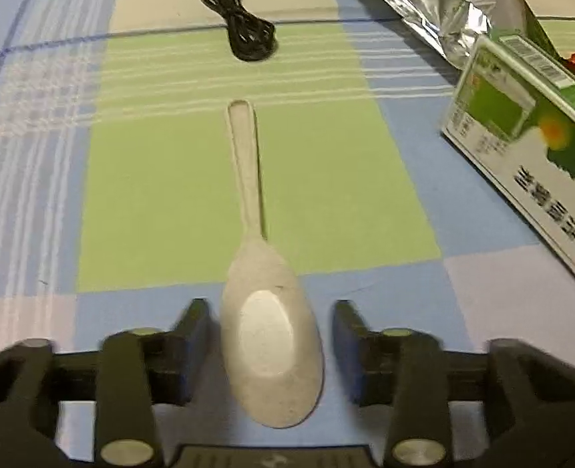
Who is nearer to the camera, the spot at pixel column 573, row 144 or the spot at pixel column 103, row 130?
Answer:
the spot at pixel column 573, row 144
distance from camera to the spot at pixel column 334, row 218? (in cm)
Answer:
20.7 cm
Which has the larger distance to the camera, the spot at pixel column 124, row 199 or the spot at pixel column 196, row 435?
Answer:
the spot at pixel column 124, row 199
